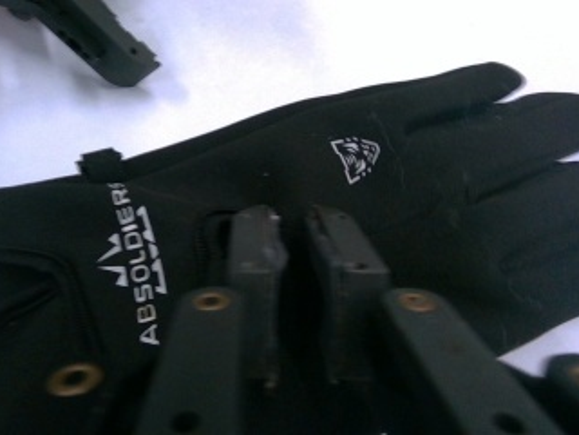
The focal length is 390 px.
How long would a straight line from the point at (511, 62) to the small white crest at (355, 158) be?
5.1 inches
how far away is the small white crest at (355, 158) from the camera in this shot
5.1 inches
Estimate the true distance between the point at (444, 122) and the point at (290, 162).
2.8 inches
depth check: the point at (511, 62) vs the point at (444, 122), which is farther
the point at (511, 62)
Along the optical axis, what's the offset from the point at (118, 202) to the point at (232, 58)?
3.5 inches
Is distance camera to the point at (315, 75) smaller than 3.3 inches?
nope
In this picture, how far from the camera is the point at (290, 162)?
4.8 inches
How far away does the point at (292, 225) sit from the point where this was shot?
4.3 inches
